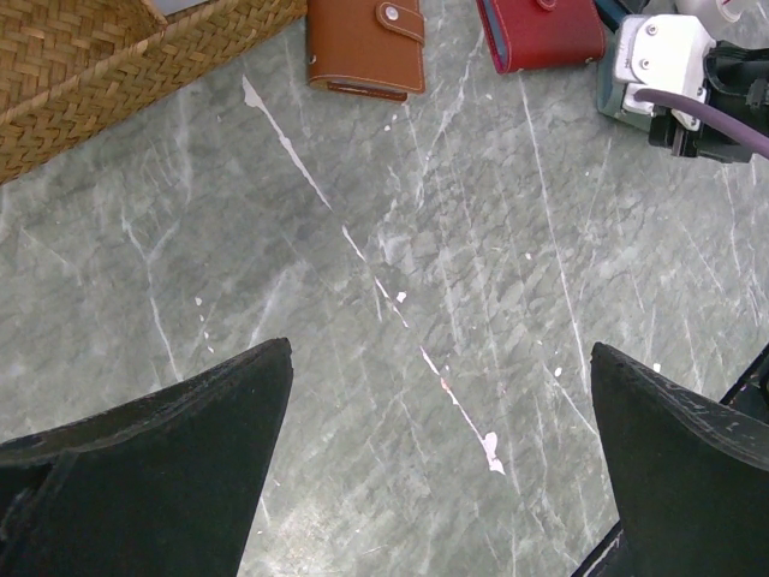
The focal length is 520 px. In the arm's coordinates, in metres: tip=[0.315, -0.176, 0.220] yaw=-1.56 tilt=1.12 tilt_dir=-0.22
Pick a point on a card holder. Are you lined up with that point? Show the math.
Card holder: pixel (364, 33)
Where the gripper would land, going straight down: (315, 368)
Error right in the picture ~ 0.013 m
Error up in the picture ~ 0.227 m
Picture right, in the arm's axes = (cos(yaw), sin(yaw)) = (cos(-1.56), sin(-1.56)) = (0.011, -1.000)
Picture up, in the arm's axes = (-sin(yaw), cos(yaw)) = (1.000, 0.011)
Move = error right * picture right + error up * picture up = 0.013 * (0.011, -1.000) + 0.227 * (1.000, 0.011) = (0.227, -0.011) m
Goal = tip + move = (0.315, -0.176) + (0.227, -0.011) = (0.542, -0.187) m
Length of the move = sqrt(0.227**2 + (-0.011)**2) = 0.227 m
Lined up (within 0.02 m)? 0.227 >= 0.02, so no
